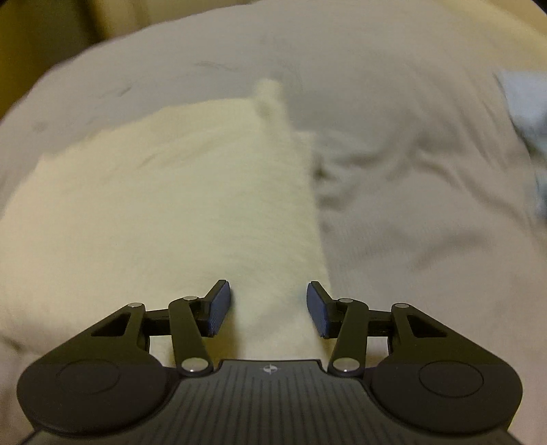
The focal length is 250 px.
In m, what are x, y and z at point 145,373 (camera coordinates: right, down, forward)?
(-0.030, 0.035, 0.049)

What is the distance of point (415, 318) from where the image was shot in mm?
78

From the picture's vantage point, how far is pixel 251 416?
1.60 inches

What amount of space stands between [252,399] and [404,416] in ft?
0.107

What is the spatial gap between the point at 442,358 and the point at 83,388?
9.0 centimetres

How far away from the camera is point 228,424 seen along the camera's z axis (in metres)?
0.038

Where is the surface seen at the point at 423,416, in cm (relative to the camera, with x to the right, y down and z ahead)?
(3.1, 3.8, 3.4)

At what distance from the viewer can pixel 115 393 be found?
1.54 inches

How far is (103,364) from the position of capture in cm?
4.8

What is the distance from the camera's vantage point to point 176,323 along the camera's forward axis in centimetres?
7.8

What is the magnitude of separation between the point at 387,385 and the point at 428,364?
0.047 ft

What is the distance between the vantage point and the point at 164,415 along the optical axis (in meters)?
0.038

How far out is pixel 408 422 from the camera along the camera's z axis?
0.110 ft

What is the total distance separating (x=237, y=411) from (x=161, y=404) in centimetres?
1.7

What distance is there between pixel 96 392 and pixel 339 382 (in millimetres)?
56

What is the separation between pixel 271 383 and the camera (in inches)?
2.00

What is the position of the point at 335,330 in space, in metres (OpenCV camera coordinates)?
(0.026, 0.041, 0.094)
